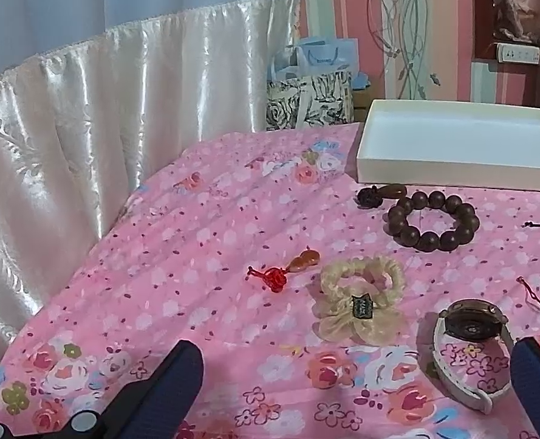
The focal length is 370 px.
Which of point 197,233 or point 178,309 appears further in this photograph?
point 197,233

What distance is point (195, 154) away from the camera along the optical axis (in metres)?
0.602

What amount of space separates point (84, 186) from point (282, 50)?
0.938 m

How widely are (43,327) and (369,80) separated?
3.287 feet

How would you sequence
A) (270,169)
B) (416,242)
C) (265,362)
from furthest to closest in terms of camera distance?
(270,169)
(416,242)
(265,362)

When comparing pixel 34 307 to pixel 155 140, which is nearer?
pixel 34 307

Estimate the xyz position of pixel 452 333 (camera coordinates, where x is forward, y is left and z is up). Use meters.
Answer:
(0.245, -0.132, -0.085)

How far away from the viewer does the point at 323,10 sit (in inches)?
42.58

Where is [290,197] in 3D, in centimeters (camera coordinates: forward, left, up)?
(44.1, -2.4, 2.6)

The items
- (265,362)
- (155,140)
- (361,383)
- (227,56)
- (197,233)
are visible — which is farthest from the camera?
(227,56)

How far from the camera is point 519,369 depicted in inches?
3.28

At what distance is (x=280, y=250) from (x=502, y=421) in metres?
0.249

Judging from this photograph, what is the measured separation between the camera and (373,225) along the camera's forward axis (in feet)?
1.241

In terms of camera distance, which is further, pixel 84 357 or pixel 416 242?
pixel 416 242

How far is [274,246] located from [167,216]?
0.159 meters

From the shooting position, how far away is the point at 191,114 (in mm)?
680

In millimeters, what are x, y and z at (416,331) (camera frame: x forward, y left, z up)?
(255, -106, -84)

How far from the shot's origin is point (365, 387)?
0.743 feet

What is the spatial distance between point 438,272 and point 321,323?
0.114 meters

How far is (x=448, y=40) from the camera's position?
39.53 inches

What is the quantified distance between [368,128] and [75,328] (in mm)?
469

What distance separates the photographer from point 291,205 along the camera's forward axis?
0.427 meters

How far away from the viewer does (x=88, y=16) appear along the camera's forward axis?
1.224 feet
